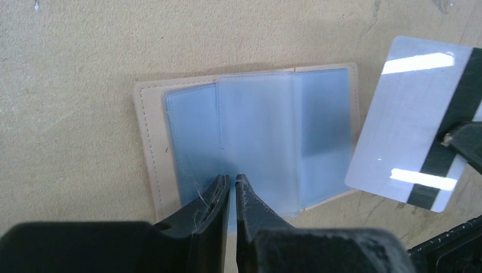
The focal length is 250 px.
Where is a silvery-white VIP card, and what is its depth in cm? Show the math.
Position in the image: (406, 168)
Endpoints: (396, 199), (449, 44)
Span in pixels = sqrt((449 - 396)**2 + (199 - 44)**2) = 164 px
Physical span ~ 8.4 cm
Distance = focal length * physical span / span in pixels = 250 * 8.4 / 164 = 12.8 cm
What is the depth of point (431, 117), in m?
0.12
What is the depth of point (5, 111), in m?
0.11
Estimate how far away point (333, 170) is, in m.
0.19
